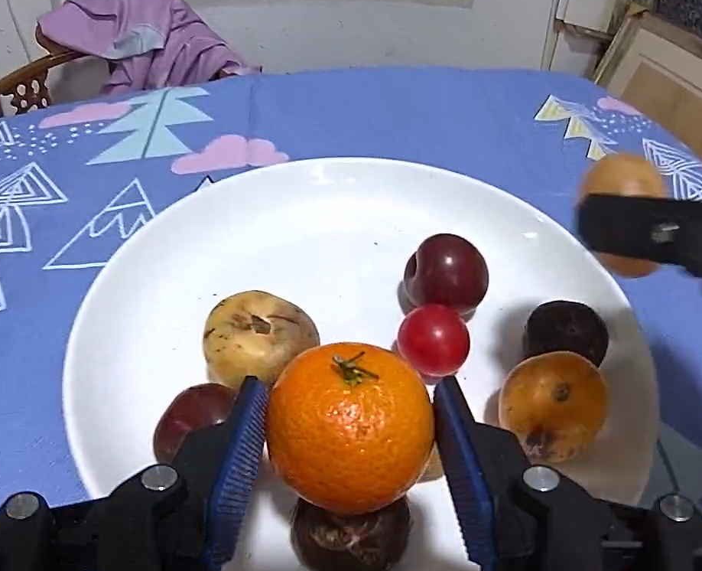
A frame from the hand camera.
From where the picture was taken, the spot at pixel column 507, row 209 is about 0.259 m away.
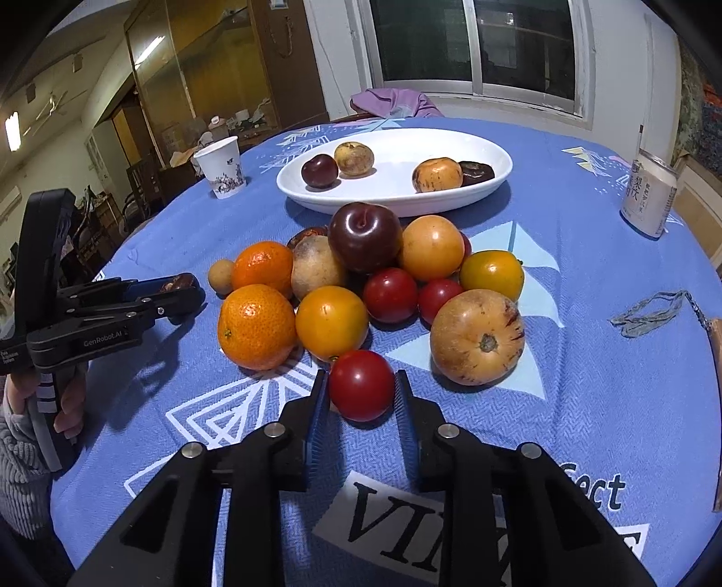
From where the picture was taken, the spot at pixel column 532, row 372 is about 0.123 m away.
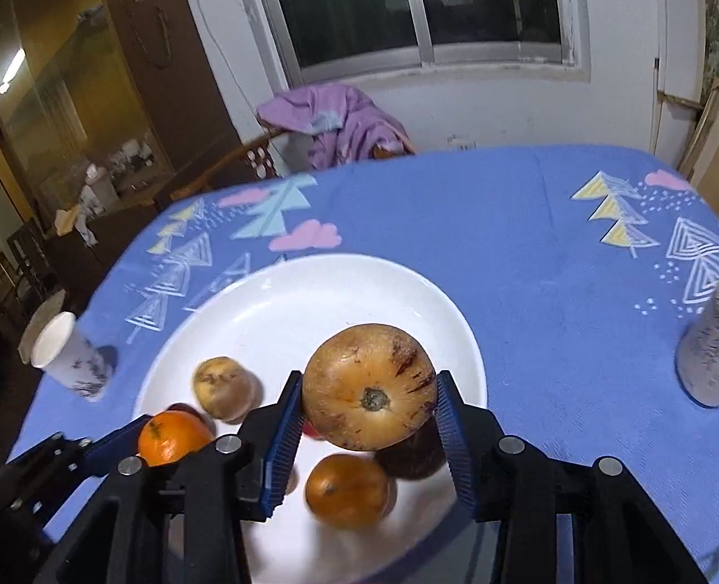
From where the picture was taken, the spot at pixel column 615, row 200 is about 0.295 m away.
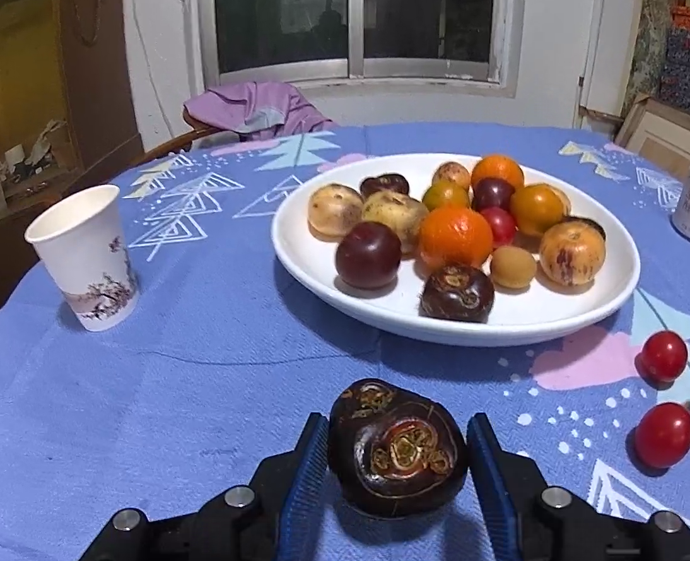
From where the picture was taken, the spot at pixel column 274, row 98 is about 0.988 m away.
